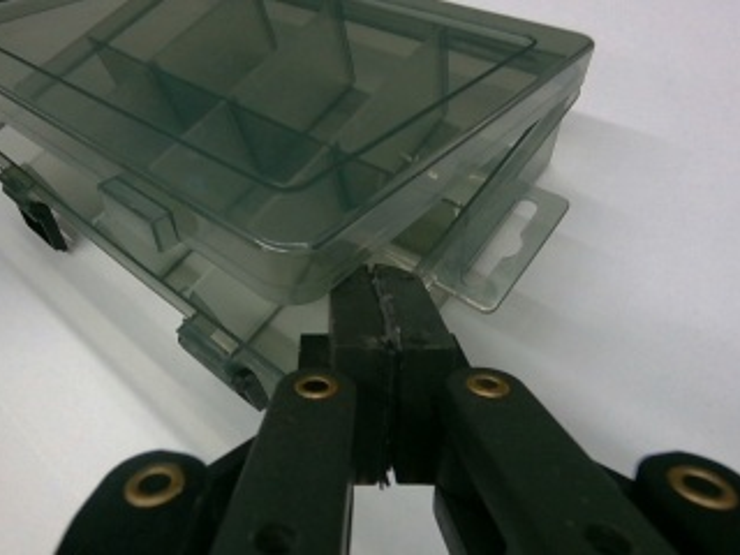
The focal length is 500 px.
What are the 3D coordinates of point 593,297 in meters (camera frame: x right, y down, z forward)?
(0.070, 0.006, 0.164)

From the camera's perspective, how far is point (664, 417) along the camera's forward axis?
14.4cm

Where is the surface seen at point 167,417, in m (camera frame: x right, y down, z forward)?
(-0.067, 0.046, 0.161)

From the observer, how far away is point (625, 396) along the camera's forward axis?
14.8cm

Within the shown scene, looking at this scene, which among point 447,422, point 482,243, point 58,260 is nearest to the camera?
point 447,422

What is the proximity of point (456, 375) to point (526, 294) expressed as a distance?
0.101m

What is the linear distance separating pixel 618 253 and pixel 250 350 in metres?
0.123

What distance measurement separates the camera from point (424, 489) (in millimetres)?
141

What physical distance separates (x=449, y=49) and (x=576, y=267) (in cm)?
8.7

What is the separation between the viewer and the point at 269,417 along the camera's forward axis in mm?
64

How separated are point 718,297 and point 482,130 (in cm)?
9.0

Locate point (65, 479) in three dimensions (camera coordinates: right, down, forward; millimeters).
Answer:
(-98, 66, 154)

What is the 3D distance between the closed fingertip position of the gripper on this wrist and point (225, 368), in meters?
0.048

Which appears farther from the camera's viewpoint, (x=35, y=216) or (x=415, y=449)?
(x=35, y=216)

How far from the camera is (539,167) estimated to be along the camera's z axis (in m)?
0.179

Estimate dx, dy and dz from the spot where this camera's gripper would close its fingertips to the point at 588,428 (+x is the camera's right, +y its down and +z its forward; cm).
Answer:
(6.1, 3.6, 3.2)

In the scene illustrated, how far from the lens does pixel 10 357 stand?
181 millimetres

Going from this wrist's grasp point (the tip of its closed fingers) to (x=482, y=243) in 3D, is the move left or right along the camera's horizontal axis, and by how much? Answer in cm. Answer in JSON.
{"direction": "right", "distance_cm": 3.0}

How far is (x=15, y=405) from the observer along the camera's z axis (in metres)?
0.170

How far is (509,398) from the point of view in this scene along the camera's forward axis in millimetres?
70

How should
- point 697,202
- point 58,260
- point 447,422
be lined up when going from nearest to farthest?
1. point 447,422
2. point 697,202
3. point 58,260

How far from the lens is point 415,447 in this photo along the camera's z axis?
7.9 centimetres

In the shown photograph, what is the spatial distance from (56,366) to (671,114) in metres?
0.248

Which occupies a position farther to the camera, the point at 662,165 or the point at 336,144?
the point at 662,165

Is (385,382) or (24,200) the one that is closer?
(385,382)

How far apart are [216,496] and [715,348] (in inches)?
5.88

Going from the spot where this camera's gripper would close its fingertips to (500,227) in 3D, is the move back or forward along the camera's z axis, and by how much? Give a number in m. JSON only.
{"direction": "forward", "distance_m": 0.027}
